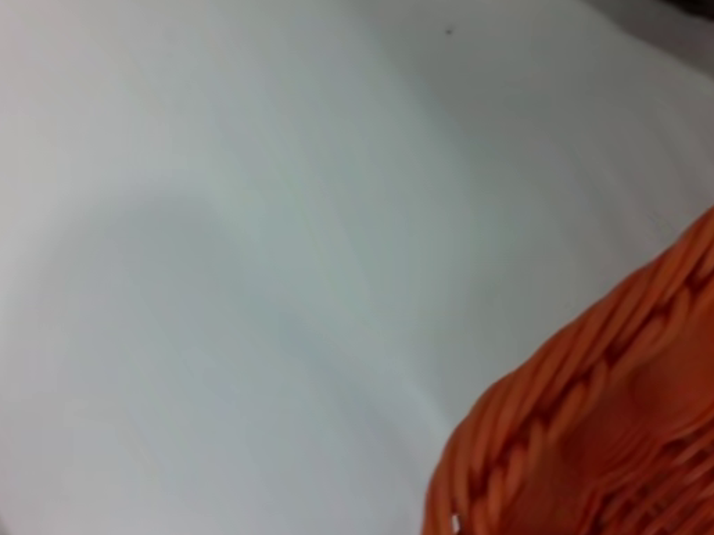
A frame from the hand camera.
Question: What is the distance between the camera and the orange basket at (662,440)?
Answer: Looks like 9.1 inches.

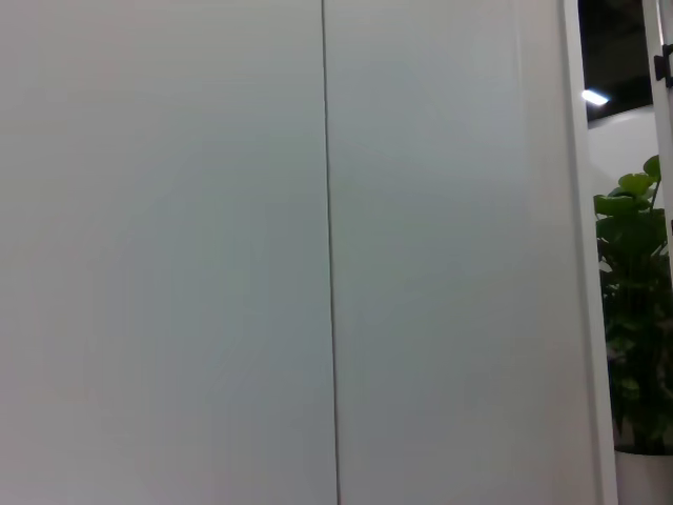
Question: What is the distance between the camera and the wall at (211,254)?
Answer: Looks like 24.2 inches.

